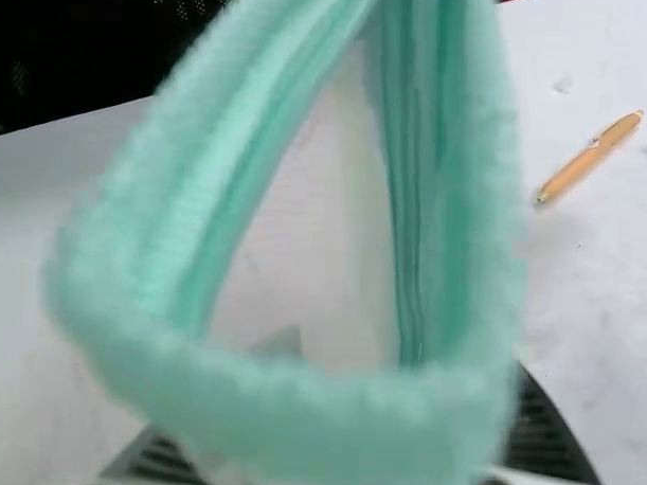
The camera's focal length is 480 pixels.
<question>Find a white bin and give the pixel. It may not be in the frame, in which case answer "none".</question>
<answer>none</answer>
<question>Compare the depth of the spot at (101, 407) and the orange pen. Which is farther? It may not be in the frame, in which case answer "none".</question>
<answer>the orange pen</answer>
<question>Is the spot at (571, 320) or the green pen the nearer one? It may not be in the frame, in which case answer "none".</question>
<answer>none</answer>
